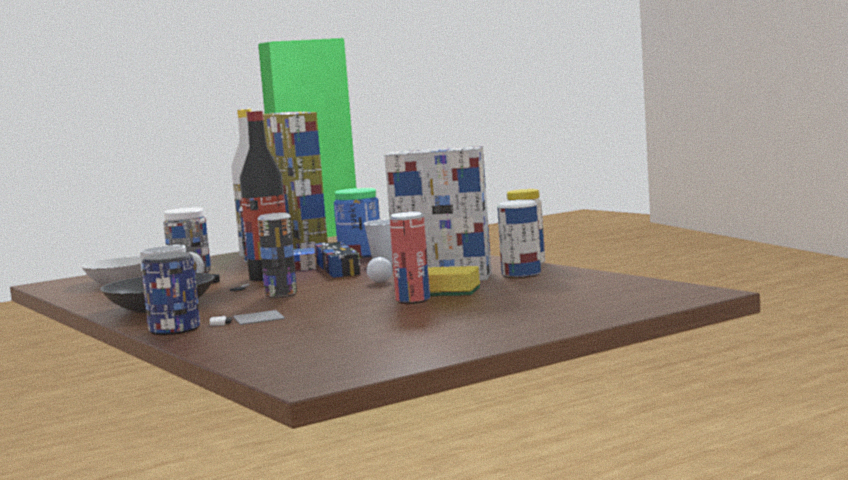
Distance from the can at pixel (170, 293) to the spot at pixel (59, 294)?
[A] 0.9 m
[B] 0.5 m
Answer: [B]
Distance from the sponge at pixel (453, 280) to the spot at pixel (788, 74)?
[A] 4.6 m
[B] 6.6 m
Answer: [A]
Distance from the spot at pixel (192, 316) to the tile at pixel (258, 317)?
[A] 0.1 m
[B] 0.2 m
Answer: [A]
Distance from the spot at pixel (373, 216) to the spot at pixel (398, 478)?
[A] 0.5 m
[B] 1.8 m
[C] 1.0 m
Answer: [C]
